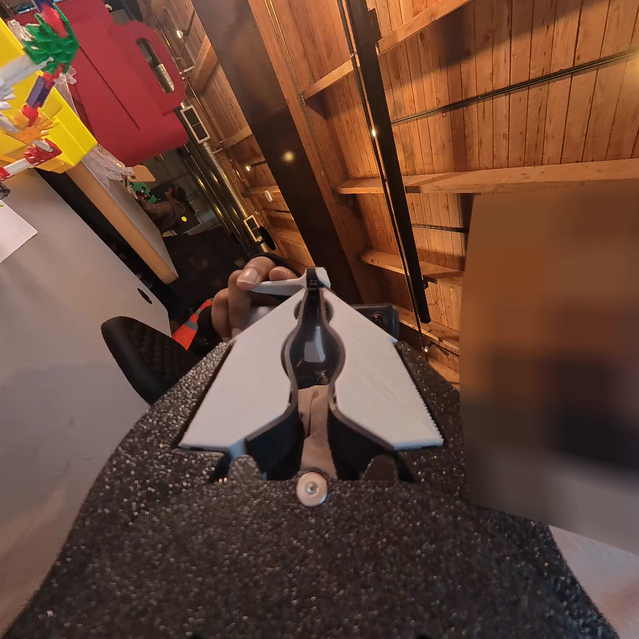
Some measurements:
[request] I'm trying to tell which is farther from the camera, the spot at pixel column 211, row 241 or the spot at pixel column 517, row 150.
[reply] the spot at pixel column 517, row 150
[request] The spot at pixel column 450, row 559 or the spot at pixel column 174, row 353: which one is nearer the camera?
[reply] the spot at pixel column 450, row 559
[request] the camera and the spot at pixel column 394, row 372 more than 10 cm apart?
[reply] no
[request] Give me the range from the camera to the spot at pixel column 131, row 339. In cm, please.
[reply] about 26.7 cm
[request] Work out how far the spot at pixel column 628, row 151 is from the camera's viewpoint. In cm, please.
[reply] about 176.5 cm
